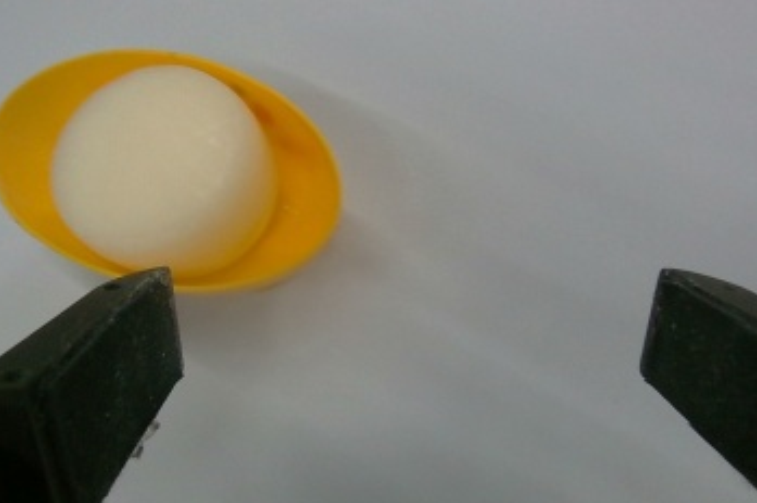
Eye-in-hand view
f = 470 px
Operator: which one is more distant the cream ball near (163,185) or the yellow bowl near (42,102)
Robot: the yellow bowl
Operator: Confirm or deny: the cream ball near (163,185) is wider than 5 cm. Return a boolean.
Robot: true
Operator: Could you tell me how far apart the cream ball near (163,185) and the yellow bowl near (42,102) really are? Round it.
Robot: 7 cm
